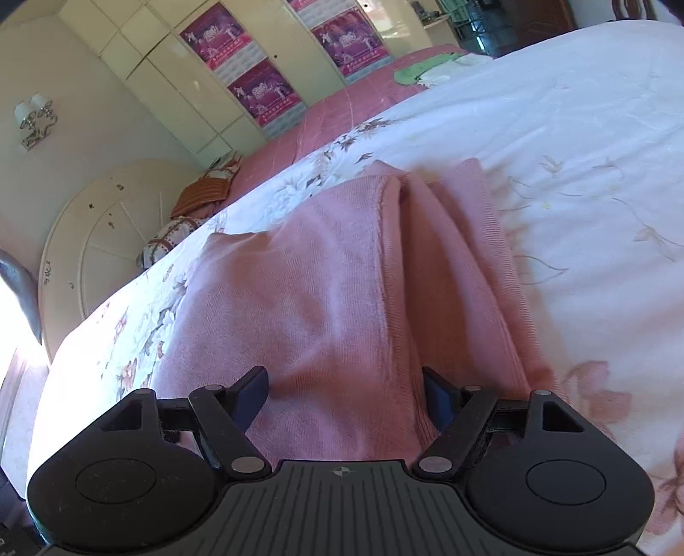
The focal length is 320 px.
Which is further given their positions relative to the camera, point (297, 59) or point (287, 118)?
point (287, 118)

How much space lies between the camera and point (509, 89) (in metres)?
0.260

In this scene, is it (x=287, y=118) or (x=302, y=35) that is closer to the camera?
(x=302, y=35)

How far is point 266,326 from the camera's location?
0.160m

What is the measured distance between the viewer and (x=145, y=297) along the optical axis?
1.681 ft

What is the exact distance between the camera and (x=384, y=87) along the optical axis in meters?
1.218

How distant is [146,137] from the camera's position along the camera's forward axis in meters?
1.785

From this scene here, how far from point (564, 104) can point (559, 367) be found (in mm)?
248

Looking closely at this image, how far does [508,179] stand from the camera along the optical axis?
20.2cm

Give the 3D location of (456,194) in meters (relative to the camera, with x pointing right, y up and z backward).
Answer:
(0.068, 0.059, -0.175)

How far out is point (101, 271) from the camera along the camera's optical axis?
1200 millimetres

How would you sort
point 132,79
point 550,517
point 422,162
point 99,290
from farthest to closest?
point 132,79, point 99,290, point 422,162, point 550,517

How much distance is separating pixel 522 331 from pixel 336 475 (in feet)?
0.347

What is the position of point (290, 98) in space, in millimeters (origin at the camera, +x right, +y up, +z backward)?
(-371, 1427, -2007)

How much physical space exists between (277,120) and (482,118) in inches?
89.69

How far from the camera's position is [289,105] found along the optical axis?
2.052 meters

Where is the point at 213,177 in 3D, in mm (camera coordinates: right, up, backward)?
(-752, 685, -1694)

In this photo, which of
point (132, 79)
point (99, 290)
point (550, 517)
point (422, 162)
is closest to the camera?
point (550, 517)

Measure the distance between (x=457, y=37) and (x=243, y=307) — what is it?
9.766 ft

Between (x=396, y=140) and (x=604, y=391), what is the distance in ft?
1.004

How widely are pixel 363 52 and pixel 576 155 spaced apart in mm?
2260

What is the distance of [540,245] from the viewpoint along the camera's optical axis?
16.2 cm
